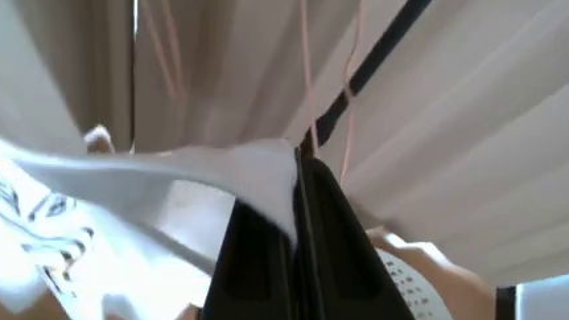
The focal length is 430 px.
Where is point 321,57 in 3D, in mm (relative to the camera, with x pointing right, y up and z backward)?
(70, 197, -850)

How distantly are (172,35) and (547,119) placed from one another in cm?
76.0

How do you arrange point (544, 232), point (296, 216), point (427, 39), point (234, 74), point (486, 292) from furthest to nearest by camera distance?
1. point (486, 292)
2. point (544, 232)
3. point (234, 74)
4. point (427, 39)
5. point (296, 216)

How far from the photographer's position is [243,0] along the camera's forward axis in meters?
0.793

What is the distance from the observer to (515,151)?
951mm

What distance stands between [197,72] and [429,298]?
0.861 m

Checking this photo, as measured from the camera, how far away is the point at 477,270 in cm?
153.3

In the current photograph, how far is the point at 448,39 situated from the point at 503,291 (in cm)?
121.1

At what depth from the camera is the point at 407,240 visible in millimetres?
1479

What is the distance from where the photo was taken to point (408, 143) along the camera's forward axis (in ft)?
3.396

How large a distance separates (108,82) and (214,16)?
1.230 ft

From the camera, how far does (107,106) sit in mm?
1161

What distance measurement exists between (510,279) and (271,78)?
115.4 centimetres

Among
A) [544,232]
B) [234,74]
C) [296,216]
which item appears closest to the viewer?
[296,216]

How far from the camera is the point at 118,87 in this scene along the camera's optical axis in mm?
1059

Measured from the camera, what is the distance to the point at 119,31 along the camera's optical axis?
0.905 m

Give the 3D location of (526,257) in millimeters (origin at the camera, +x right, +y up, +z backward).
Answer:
(745, -302, -1360)

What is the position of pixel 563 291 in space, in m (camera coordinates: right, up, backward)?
(0.876, -0.416, -1.387)

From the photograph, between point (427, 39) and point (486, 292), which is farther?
point (486, 292)

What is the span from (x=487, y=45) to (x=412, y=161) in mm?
396

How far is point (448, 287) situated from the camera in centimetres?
158.2

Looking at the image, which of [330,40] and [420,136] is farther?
[420,136]
